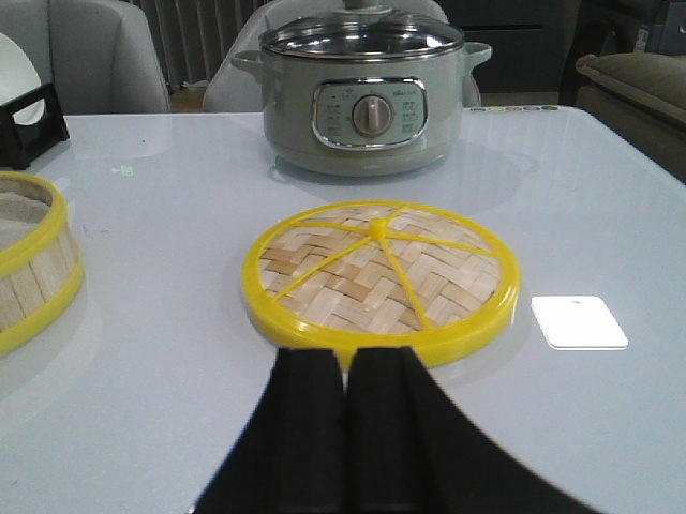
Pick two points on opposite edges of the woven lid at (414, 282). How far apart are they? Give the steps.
True size ≈ 21.0 cm
Edges: (243, 284), (518, 281)
Size in the image = √((518 - 243)² + (284 - 281)²) = 275 px
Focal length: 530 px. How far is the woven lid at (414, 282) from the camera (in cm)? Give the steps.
Distance = focal length · true size / size in the image = 530 · 21.0 / 275 = 40.5 cm
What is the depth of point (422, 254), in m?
0.41
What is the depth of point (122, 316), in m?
0.41
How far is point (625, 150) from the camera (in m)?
0.69
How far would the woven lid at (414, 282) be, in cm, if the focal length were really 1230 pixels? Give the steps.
Distance = focal length · true size / size in the image = 1230 · 21.0 / 275 = 93.9 cm
